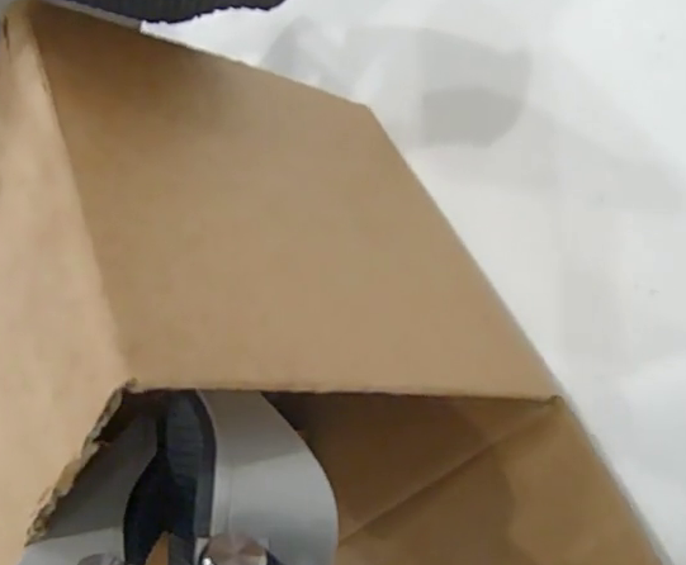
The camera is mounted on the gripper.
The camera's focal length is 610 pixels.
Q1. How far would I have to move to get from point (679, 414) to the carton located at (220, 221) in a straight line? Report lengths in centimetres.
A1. 7.2

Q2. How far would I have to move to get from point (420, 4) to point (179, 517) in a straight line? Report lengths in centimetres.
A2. 11.3

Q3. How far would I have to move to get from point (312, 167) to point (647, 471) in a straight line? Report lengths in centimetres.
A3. 7.3

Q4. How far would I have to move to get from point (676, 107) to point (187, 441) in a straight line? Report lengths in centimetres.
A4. 8.9

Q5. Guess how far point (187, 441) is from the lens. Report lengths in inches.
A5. 3.9

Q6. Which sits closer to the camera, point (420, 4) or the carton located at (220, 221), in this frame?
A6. carton located at (220, 221)

